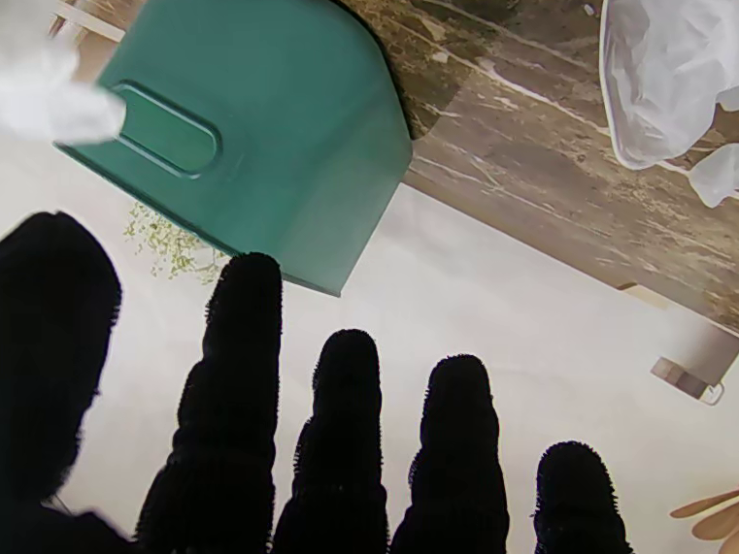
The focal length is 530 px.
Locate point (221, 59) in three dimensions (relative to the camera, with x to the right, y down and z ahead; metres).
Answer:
(-0.079, -0.116, 0.280)

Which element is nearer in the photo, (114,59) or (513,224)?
(114,59)

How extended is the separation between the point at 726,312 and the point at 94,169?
45.4cm

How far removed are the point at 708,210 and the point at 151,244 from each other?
0.669m

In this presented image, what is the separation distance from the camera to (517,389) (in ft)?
1.922

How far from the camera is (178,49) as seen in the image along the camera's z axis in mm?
285

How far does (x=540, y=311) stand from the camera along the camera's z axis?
598 mm

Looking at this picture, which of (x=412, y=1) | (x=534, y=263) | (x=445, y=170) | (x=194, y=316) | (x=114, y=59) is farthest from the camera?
(x=194, y=316)

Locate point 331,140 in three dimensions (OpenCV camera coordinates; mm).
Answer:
(-23, -78, 306)

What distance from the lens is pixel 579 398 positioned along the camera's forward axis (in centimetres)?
57.0

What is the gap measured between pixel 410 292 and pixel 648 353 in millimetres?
246

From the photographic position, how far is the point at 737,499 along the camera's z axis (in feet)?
1.683

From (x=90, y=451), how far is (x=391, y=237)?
533 mm

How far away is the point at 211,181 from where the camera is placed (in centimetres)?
27.0

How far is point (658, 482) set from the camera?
0.532 meters

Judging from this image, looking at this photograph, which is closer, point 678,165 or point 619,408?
point 678,165

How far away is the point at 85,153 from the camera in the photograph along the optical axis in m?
0.278

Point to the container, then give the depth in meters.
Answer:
(251, 116), 0.273 meters
